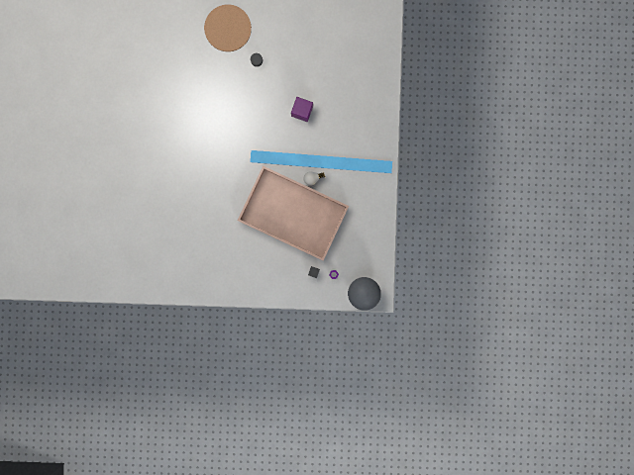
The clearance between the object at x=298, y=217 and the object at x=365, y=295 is 6.6 cm.
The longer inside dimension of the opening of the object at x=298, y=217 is 16.9 cm.
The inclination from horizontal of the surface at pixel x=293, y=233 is 0 deg.
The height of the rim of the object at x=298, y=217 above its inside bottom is 1.7 cm.
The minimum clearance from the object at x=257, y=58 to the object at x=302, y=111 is 9.6 cm.
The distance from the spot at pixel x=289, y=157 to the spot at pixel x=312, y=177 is 6.3 cm.
